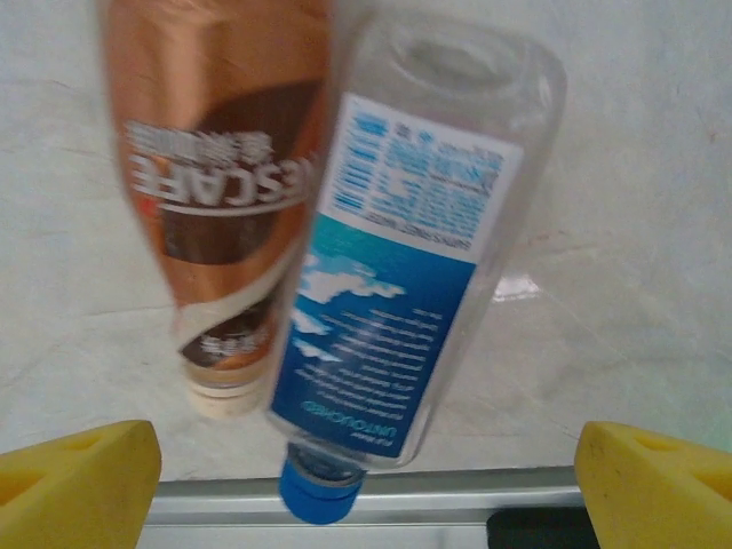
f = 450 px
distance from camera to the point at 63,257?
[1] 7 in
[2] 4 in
1

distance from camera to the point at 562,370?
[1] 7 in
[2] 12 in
1

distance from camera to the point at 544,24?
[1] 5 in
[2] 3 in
1

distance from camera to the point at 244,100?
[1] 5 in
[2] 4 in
2

